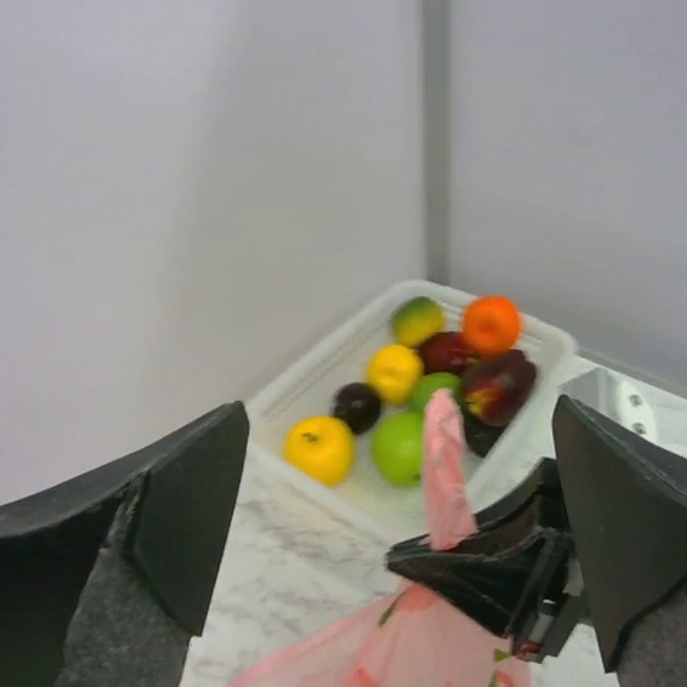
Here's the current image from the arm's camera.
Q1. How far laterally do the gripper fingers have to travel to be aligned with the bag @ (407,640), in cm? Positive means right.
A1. +0.3

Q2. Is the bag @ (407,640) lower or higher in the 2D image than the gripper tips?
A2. lower

